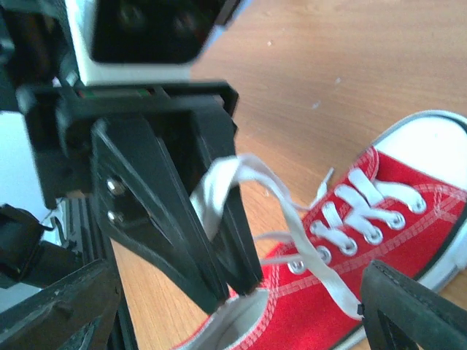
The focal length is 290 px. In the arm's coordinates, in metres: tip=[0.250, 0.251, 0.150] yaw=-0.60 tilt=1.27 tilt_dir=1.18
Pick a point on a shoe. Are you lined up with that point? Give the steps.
Shoe: at (396, 211)
Going straight down, the gripper lands at: (256, 288)
Gap right in the picture ≈ 0.053 m
Gap up in the picture ≈ 0.058 m
Picture right, in the arm's axes = (cos(yaw), sin(yaw)) = (cos(-0.60), sin(-0.60)) = (0.825, -0.565)
Picture up, in the arm's axes = (-sin(yaw), cos(yaw)) = (0.565, 0.825)
Move = gap right × picture right + gap up × picture up = 0.053 × (0.825, -0.565) + 0.058 × (0.565, 0.825) = (0.076, 0.018) m
New position = tip + move = (0.250, 0.251) + (0.076, 0.018) = (0.326, 0.269) m
Distance to move = √(0.076² + 0.018²) = 0.078 m
Lined up (within 0.02 m)? 0.078 ≥ 0.02, so no
